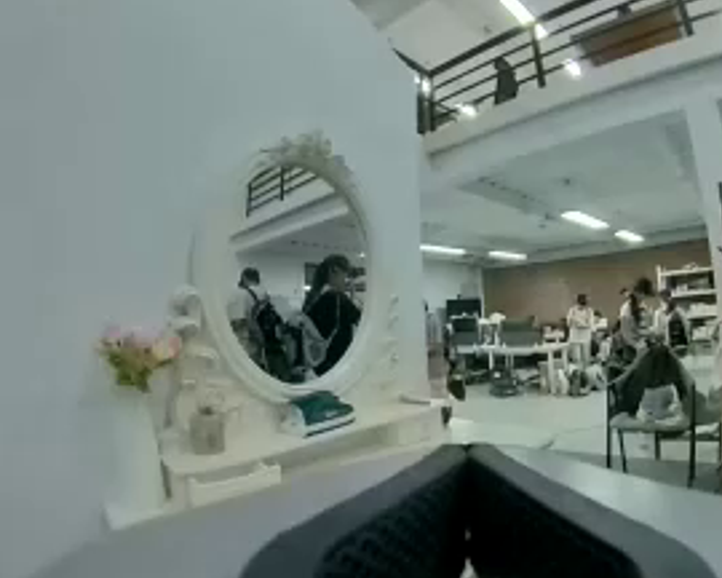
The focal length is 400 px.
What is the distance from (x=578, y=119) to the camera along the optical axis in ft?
8.62

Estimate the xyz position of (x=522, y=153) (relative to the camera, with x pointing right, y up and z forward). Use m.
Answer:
(1.326, 1.135, 3.053)

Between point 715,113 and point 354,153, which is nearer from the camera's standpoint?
point 354,153

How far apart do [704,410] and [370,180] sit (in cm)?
229.4

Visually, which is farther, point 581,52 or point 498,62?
point 498,62

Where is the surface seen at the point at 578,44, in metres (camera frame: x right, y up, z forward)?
(1.809, 2.139, 2.759)

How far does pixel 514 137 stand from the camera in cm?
309.8

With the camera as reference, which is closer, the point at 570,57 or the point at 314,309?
the point at 314,309

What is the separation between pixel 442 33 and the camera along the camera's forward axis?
4.68 m

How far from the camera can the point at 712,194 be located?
173.8cm

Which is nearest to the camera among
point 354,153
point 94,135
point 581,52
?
point 94,135

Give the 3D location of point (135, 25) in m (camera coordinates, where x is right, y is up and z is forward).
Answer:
(-0.564, 0.592, 0.818)

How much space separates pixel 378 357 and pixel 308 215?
456 millimetres

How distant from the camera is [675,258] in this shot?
13.976 ft

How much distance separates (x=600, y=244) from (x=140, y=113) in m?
5.30

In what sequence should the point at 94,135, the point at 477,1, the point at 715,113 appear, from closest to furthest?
the point at 94,135 → the point at 715,113 → the point at 477,1

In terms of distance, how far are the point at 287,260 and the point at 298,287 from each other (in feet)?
0.26

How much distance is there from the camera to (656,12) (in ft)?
7.00

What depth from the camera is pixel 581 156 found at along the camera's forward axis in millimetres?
3176

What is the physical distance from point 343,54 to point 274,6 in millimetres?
276

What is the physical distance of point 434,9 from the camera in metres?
4.63

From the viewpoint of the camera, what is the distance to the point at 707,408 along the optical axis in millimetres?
1799

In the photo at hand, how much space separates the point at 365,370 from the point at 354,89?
89.1 centimetres
